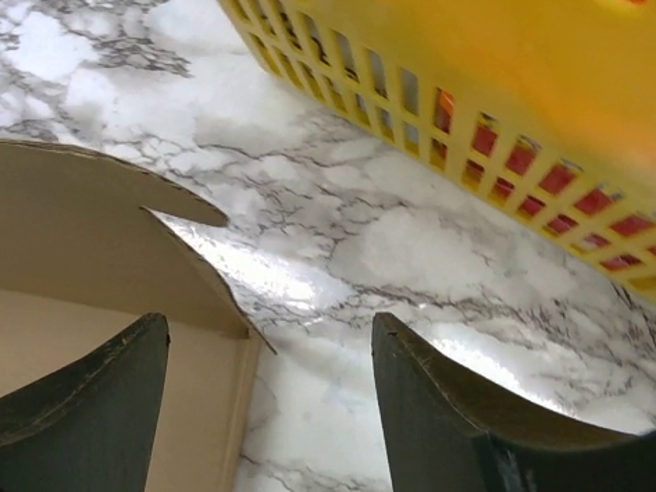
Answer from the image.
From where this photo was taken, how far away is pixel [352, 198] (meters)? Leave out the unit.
0.299
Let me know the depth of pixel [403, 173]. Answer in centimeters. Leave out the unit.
29.9
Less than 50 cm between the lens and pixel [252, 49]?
Yes
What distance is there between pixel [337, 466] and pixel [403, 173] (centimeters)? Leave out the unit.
15.6
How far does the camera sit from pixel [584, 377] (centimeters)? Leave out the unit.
26.9
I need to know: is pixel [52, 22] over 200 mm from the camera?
Yes
